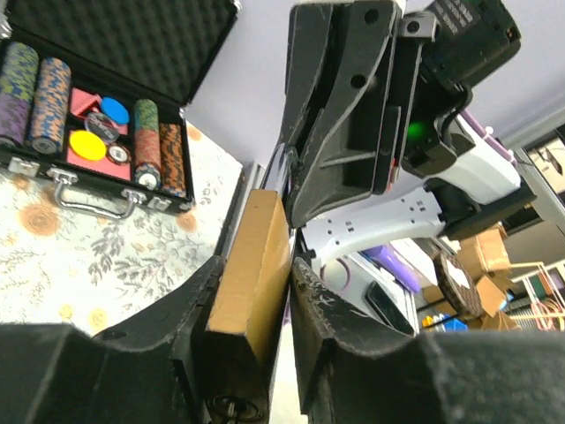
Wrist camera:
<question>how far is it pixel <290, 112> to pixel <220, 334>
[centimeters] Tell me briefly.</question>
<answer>13.2 cm or so.</answer>
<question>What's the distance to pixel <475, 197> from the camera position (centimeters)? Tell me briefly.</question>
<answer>Roughly 50.2 cm from the viewpoint.</answer>
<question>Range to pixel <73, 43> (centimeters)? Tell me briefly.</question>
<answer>About 56.3 cm from the camera.</answer>
